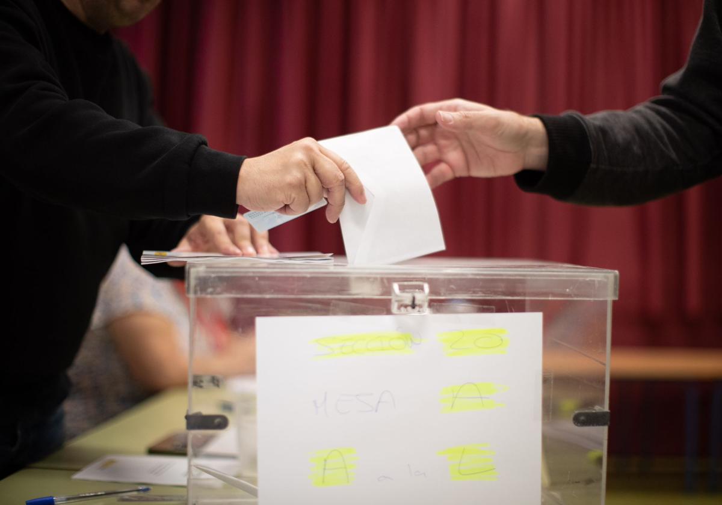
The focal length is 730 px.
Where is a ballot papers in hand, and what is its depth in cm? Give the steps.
Pixel: (222, 257)
Endpoints: (141, 257), (332, 258)
Apparent span = sqrt((332 - 141)**2 + (258 - 257)**2) = 191 px
True span ~ 20.2 cm
Distance = focal length * true span / apparent span = 730 * 20.2 / 191 = 77.2 cm
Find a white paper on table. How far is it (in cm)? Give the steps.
Pixel: (148, 469)
Endpoints: (73, 475), (237, 468)
Apparent span = sqrt((237 - 73)**2 + (475 - 468)**2) = 164 px
True span ~ 19.3 cm
Distance = focal length * true span / apparent span = 730 * 19.3 / 164 = 85.9 cm
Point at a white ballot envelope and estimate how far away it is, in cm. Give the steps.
Pixel: (387, 199)
Endpoints: (369, 130), (401, 260)
Apparent span = sqrt((401 - 369)**2 + (260 - 130)**2) = 134 px
True span ~ 13.8 cm
Distance = focal length * true span / apparent span = 730 * 13.8 / 134 = 75.2 cm
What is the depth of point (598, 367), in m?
0.723
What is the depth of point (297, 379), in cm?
66.7
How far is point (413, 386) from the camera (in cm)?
68.1
